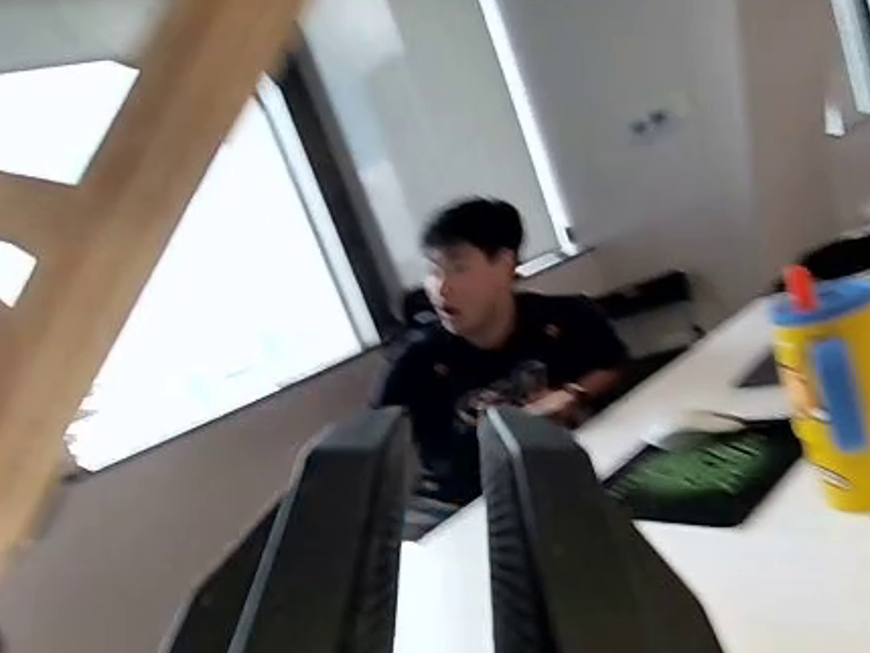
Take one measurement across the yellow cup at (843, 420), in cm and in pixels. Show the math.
True size ≈ 20.8 cm
Opposite edges: (824, 285), (857, 510)
Size in the image = √((857 - 824)² + (510 - 285)²) = 227 px
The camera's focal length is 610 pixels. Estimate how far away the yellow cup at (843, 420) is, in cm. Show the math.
Distance from the camera = focal length × true size / size in the image = 610 × 20.8 / 227 = 55.9 cm
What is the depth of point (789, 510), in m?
0.620
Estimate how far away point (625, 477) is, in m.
0.840
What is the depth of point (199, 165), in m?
0.189
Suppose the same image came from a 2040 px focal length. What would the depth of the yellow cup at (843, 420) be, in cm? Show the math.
Distance from the camera = focal length × true size / size in the image = 2040 × 20.8 / 227 = 186.9 cm
